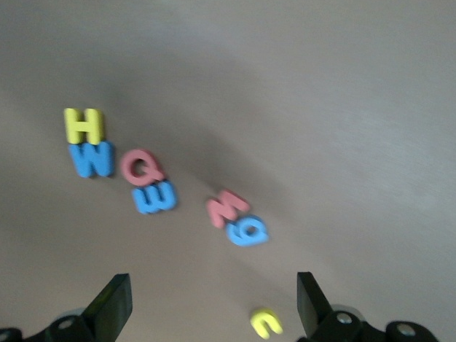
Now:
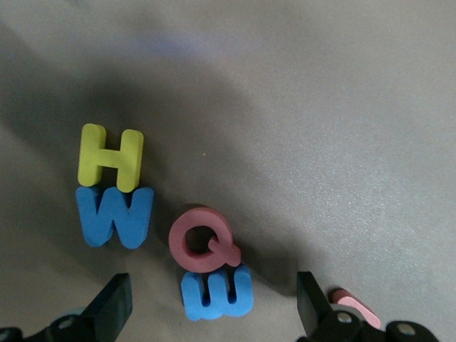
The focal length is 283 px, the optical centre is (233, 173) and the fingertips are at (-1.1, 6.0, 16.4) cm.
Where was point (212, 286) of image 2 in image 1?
[149, 193]
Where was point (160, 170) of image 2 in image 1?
[114, 129]
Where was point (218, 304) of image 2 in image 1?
[154, 203]
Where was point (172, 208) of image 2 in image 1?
[124, 151]
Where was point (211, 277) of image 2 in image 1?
[148, 187]
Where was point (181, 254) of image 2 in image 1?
[129, 176]
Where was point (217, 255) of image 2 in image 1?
[148, 174]
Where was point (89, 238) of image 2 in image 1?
[79, 172]
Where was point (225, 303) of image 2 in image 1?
[159, 202]
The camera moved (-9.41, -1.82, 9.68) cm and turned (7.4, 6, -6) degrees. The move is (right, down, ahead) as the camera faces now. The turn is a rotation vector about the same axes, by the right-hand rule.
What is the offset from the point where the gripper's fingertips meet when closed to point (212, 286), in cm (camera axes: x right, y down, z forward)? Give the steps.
Same point in image 1: (149, 193)
Lens distortion: small
With the camera's turn undone = (149, 193) rotated by (-7.4, -6, 6) degrees = (110, 221)
Shift in x = 110 - 212 = -102 px
Pixels from centre = 110 - 233 = -123 px
Depth = (focal length × move right - pixels from centre × move ahead) / shift = (283 × (-9.41) - (-123) × 9.68) / (-102) = (-2663.03 - (-1190.64)) / (-102) = -1472.39 / (-102) = 14.4 cm
Right of the camera = (x - centre x) × depth / focal length = (212 - 233) × 14.4 / 283 = -1.1 cm
Down from the camera = (y - centre y) × depth / focal length = (286 - 173) × 14.4 / 283 = 5.7 cm
From the fingertips = (right, down, depth) - fingertips = (-1.1, 5.7, 14.4) - (-1.1, 6.0, 16.4) = (0.0, -0.3, -2.0) cm
If I closed now, would that point be between the fingertips? yes
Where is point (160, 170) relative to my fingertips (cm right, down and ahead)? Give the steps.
Same point in image 1: (114, 129)
Lens distortion: small
With the camera's turn undone = (114, 129) rotated by (-7.4, -6, 6) degrees = (83, 150)
Shift in x = 83 - 160 = -77 px
Pixels from centre = 83 - 233 = -150 px
Depth = (focal length × move right - pixels from centre × move ahead) / shift = (283 × (-9.41) - (-150) × 9.68) / (-77) = (-2663.03 - (-1452)) / (-77) = -1211.03 / (-77) = 15.7 cm
Right of the camera = (x - centre x) × depth / focal length = (160 - 233) × 15.7 / 283 = -4.0 cm
Down from the camera = (y - centre y) × depth / focal length = (170 - 173) × 15.7 / 283 = -0.2 cm
From the fingertips = (right, down, depth) - fingertips = (-4.0, -0.2, 15.7) - (-1.1, 6.0, 16.4) = (-2.9, -6.2, -0.7) cm
If I closed now, would that point be between the fingertips? no
